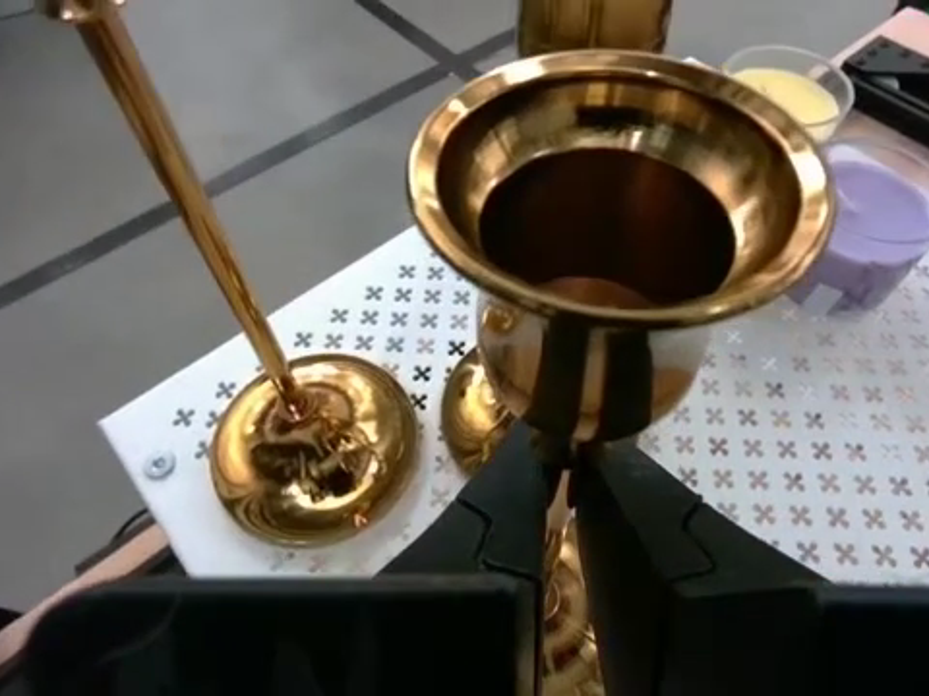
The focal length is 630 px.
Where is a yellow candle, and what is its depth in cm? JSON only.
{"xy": [802, 97], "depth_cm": 23.8}
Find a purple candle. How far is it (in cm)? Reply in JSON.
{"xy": [897, 200], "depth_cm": 21.3}
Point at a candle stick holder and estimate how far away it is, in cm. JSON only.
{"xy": [316, 428], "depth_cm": 18.6}
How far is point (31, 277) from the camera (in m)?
1.67
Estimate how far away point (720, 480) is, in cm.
19.8
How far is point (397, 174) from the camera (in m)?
1.86
